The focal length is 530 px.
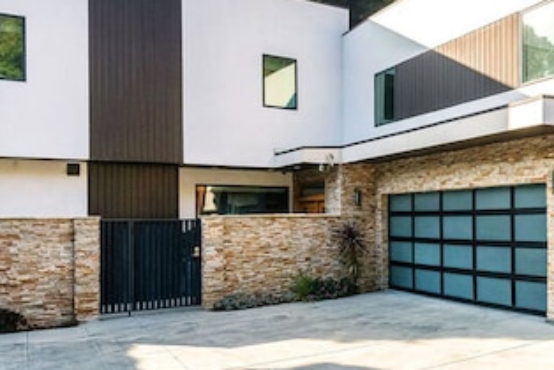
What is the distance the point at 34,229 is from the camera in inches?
360

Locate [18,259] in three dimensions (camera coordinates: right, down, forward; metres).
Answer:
(-3.94, 1.16, 9.03)

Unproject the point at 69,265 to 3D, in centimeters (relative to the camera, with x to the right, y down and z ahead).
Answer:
(-329, 129, 929)

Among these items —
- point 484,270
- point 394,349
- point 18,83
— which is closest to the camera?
point 394,349

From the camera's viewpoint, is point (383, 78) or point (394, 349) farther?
point (383, 78)

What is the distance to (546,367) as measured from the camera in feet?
17.5

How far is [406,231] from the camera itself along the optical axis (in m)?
11.1

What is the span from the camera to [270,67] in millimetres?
12778

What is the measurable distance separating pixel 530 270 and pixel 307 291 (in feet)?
14.3

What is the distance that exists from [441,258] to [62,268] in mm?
6638

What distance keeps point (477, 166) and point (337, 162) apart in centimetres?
328

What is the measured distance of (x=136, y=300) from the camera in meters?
9.84

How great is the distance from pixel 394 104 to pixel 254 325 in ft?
18.6

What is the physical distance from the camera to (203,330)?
324 inches

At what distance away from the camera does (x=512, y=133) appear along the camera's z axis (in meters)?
7.41

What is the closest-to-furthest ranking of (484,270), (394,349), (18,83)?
1. (394,349)
2. (484,270)
3. (18,83)

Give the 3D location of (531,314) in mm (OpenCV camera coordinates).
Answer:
(3985, 2026, 7895)

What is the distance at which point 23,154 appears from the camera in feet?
35.6

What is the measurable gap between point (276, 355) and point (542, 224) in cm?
446

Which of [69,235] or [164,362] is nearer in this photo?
[164,362]

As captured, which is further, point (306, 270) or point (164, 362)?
point (306, 270)

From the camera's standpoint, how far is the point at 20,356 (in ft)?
23.4

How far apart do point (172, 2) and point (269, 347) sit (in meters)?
8.01
